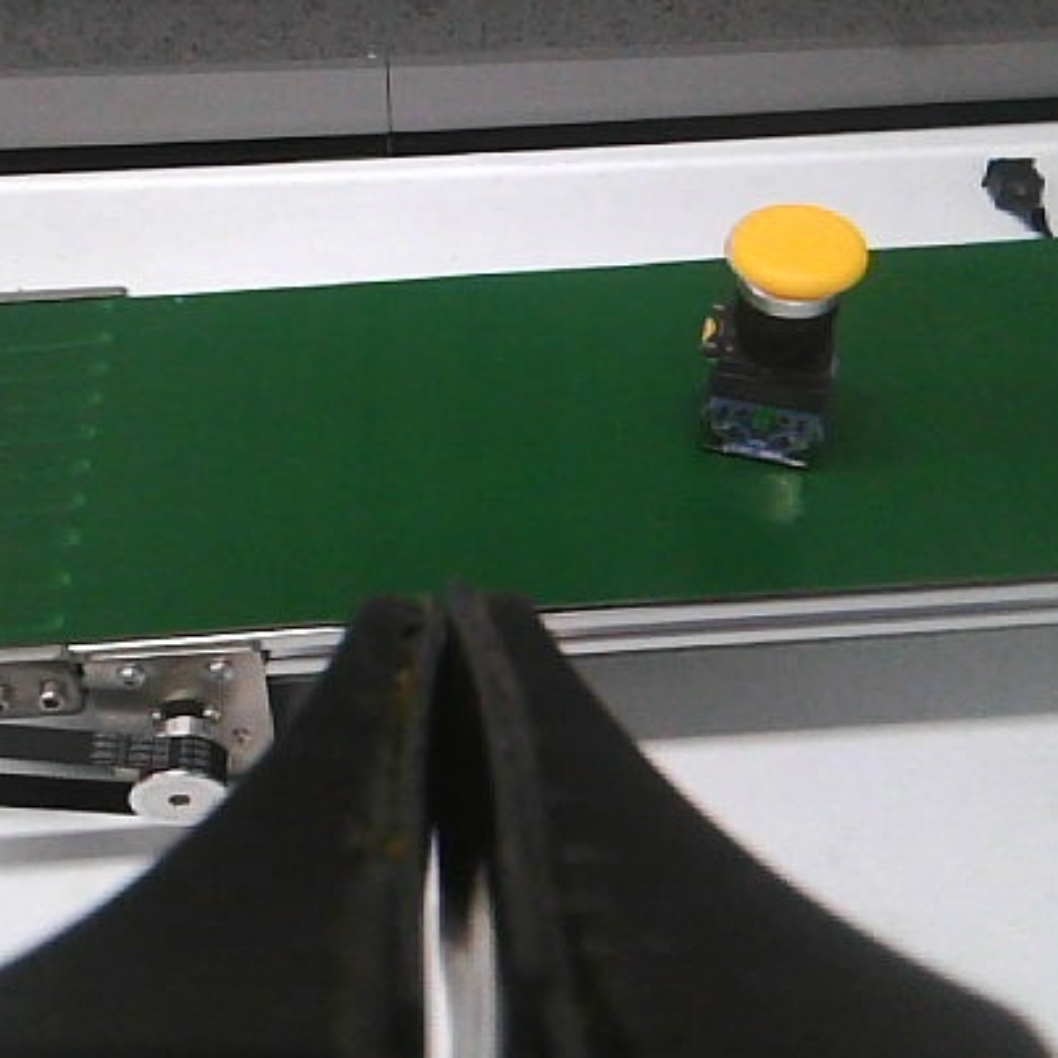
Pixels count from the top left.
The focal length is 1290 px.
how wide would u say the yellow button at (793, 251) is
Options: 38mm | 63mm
38mm
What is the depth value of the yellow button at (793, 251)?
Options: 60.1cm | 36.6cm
36.6cm
